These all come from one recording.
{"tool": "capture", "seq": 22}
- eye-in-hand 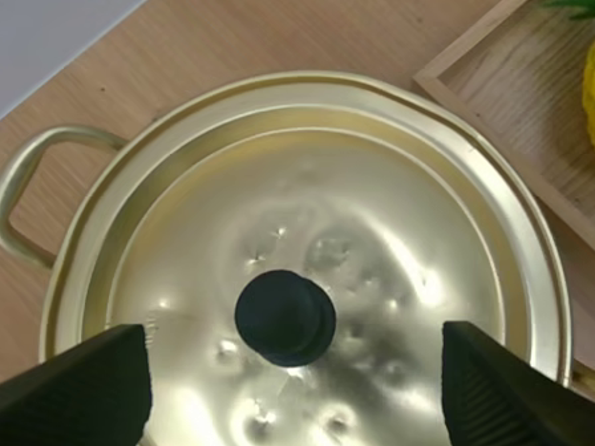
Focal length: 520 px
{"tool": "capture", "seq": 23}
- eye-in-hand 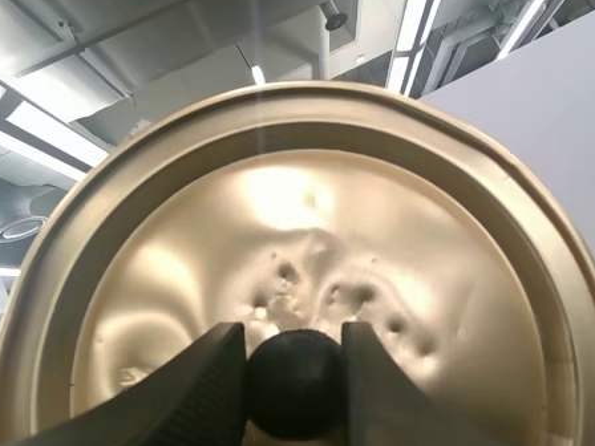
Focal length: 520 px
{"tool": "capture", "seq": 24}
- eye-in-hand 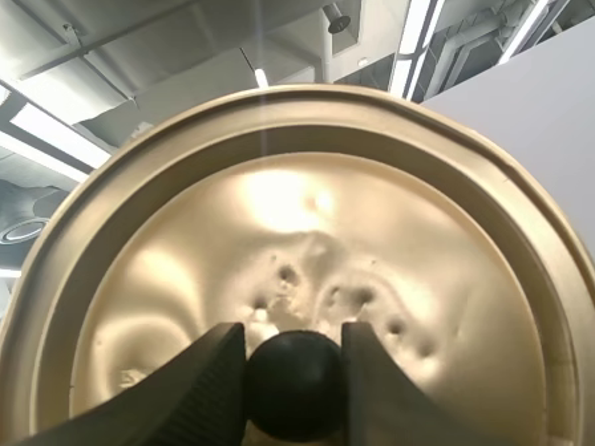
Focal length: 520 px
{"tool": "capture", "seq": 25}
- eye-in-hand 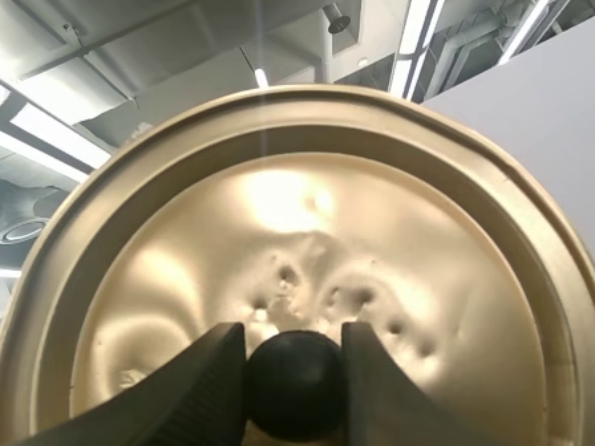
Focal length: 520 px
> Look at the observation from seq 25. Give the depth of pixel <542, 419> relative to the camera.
0.131 meters
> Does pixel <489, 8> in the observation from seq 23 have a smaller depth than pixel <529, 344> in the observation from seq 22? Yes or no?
no
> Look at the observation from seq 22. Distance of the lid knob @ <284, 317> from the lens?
0.141 meters
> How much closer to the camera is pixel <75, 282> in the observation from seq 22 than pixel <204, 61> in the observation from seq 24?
1.926 meters
